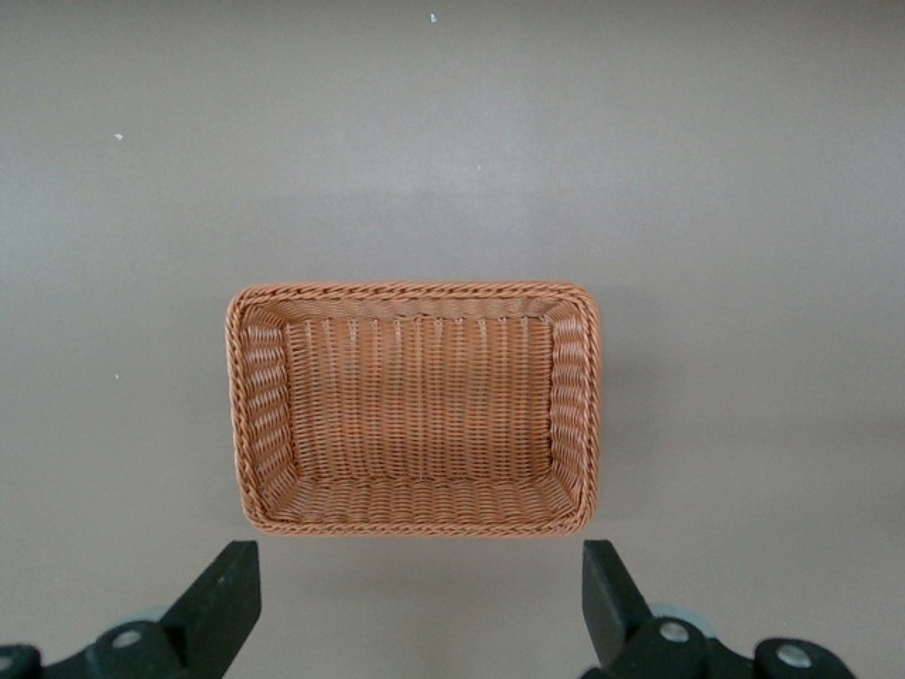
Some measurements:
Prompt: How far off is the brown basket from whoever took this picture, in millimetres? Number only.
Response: 566

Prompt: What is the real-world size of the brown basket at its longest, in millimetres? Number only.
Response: 334

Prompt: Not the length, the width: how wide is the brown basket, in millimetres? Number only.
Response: 233

